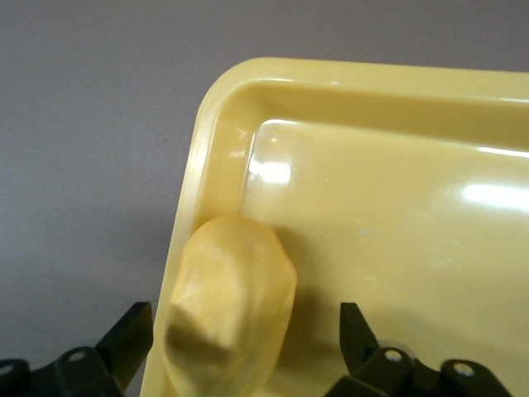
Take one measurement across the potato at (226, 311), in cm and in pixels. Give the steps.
Actual size ~ 6.2 cm
Endpoints: (171, 295), (286, 328)
Apparent size = sqrt((286 - 171)**2 + (328 - 295)**2) = 120 px
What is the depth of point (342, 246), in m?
0.180
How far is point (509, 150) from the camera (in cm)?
16.0
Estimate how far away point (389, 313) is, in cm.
17.0
